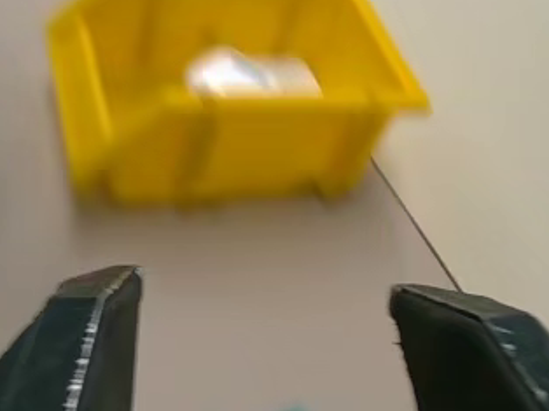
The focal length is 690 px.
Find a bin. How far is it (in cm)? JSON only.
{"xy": [147, 140], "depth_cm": 30.2}
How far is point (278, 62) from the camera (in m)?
0.400
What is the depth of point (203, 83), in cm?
34.9
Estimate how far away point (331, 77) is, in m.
0.389
